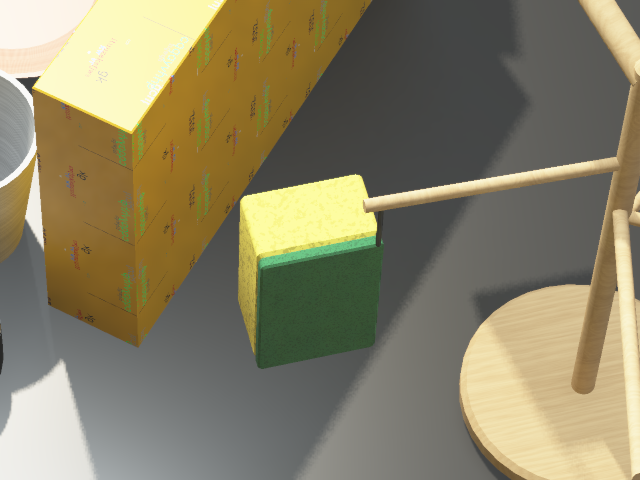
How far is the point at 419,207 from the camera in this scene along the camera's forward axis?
5.179 ft

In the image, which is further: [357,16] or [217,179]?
[357,16]

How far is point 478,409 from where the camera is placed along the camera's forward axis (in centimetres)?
149.5

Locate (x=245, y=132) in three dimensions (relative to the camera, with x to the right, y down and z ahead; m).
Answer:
(-0.038, -0.055, 1.536)

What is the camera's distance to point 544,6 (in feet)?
5.433

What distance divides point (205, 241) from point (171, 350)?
0.064m

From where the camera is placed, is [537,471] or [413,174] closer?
[537,471]

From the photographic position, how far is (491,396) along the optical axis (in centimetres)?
150.0

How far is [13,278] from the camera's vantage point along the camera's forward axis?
154.5cm

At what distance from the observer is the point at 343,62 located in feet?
5.347

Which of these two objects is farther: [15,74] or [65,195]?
[15,74]

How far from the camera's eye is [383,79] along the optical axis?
1624 mm

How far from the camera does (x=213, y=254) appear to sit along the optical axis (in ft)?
5.111

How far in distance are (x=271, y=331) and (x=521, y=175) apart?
14.2 cm

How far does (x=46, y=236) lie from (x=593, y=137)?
1.022ft

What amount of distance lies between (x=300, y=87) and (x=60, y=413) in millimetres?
225

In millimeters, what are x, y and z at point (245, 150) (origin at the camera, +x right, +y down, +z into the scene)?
(-38, -46, 1550)
